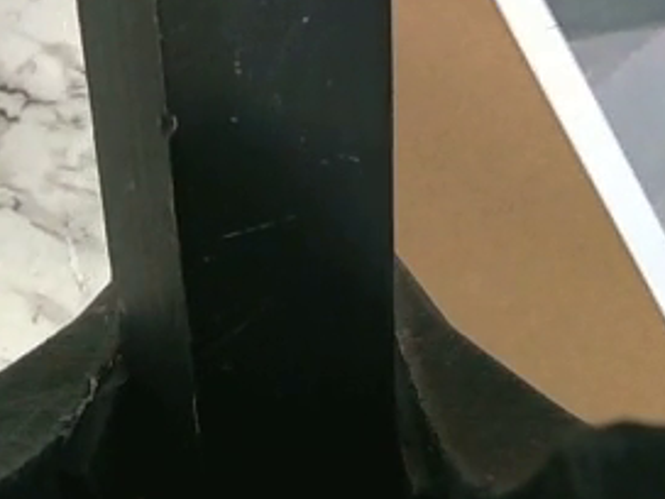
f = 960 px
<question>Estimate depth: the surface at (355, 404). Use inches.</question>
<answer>Approximately 3.3 inches.</answer>
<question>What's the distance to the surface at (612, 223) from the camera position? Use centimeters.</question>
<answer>Roughly 28.4 centimeters.</answer>
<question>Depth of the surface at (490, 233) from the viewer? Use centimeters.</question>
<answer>It's 27.8 centimeters away.</answer>
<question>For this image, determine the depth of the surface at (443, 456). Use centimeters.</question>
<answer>It's 7.6 centimeters away.</answer>
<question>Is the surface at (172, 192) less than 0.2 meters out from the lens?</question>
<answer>Yep.</answer>
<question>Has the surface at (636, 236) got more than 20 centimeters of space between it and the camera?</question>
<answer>Yep.</answer>
